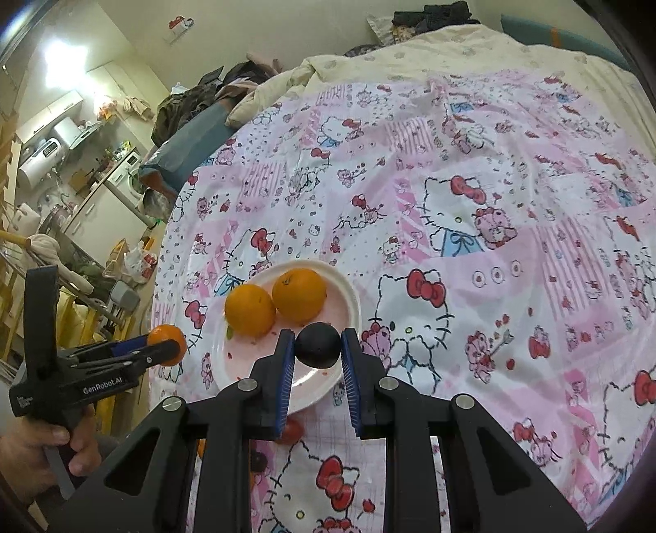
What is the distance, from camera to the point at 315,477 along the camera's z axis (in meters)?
0.183

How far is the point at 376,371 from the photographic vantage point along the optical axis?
8.5 centimetres

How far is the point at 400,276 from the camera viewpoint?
0.856ft

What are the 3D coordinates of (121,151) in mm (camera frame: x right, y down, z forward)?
(-2223, -1375, 1953)

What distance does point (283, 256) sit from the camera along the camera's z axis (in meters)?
0.364

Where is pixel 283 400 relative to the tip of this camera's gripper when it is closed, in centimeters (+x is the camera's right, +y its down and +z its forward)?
(-1.2, 0.5, -5.5)

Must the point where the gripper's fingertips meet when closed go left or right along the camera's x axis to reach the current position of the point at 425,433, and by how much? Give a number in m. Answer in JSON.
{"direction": "right", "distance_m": 0.027}

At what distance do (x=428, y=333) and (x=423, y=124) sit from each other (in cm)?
38.1

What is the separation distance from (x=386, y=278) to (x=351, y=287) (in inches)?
1.56

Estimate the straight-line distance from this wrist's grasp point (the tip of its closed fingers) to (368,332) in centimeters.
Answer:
13.3

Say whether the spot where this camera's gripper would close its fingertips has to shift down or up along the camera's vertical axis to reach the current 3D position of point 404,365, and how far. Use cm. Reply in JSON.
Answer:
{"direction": "down", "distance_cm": 4.8}

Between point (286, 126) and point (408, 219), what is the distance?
469 mm

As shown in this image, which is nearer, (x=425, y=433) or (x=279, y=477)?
(x=425, y=433)

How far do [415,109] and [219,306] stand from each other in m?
0.497

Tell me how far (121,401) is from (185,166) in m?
1.515

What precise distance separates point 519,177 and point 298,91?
2.407ft

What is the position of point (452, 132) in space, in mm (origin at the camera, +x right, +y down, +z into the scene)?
(213, -223, 315)

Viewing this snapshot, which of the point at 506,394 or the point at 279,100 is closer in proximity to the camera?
the point at 506,394

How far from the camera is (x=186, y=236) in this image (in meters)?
0.486

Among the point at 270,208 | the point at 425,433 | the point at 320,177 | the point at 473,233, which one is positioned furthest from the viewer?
the point at 270,208

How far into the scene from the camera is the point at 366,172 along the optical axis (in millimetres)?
391

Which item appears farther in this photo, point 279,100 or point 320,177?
point 279,100

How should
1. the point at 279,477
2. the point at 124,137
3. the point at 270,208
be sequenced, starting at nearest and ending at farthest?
the point at 279,477, the point at 270,208, the point at 124,137

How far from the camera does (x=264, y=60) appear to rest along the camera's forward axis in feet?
3.066

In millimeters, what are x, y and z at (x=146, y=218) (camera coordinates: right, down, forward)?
(-1823, -582, 2205)

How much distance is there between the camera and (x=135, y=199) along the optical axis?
2070mm

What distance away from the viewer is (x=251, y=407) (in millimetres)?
69
